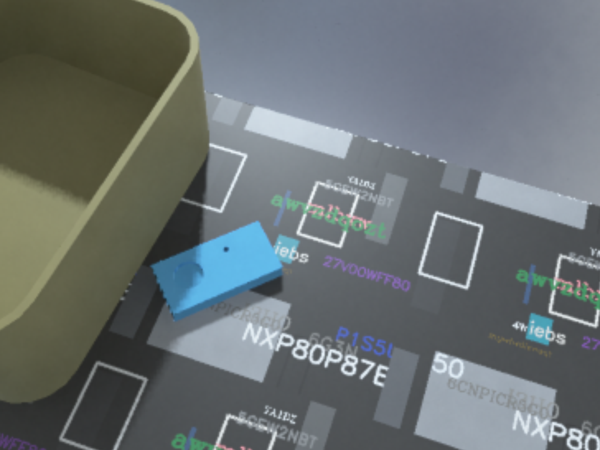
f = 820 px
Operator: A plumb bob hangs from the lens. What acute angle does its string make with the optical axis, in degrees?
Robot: around 28°
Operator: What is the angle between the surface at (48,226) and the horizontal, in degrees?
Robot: around 0°
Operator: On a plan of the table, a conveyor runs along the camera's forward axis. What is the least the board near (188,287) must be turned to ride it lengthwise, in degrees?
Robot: around 60°
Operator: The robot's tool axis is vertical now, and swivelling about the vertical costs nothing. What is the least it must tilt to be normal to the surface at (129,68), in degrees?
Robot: around 90°
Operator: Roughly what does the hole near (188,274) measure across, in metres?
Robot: around 0.023 m
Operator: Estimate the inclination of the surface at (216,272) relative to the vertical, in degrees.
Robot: around 90°
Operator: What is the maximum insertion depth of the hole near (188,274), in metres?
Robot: around 0.005 m
